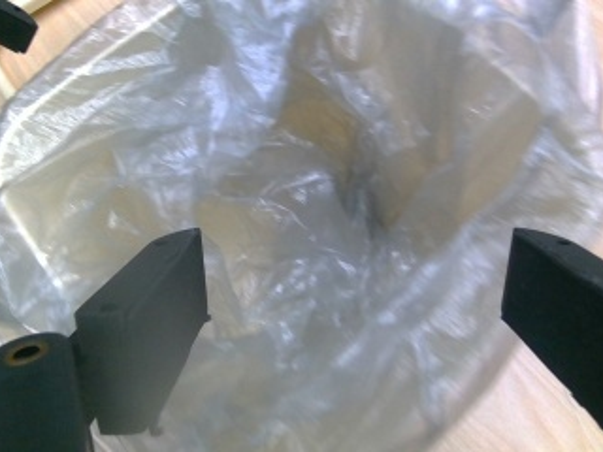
Between point (x=496, y=383) and point (x=602, y=68), the one that comes first in depth is point (x=496, y=383).
Point (x=477, y=434) appears at a camera distance of 23.6 cm.
The range from the camera to point (x=534, y=381) is 24.3 cm.
The camera is separated from point (x=502, y=403) by 24.0 cm.
The distance of point (x=502, y=403) from point (x=534, y=381) is about 2.5 cm.
From point (x=602, y=68) to point (x=530, y=428) it is 26.9 cm.
Point (x=530, y=428) is at a depth of 23.6 cm.
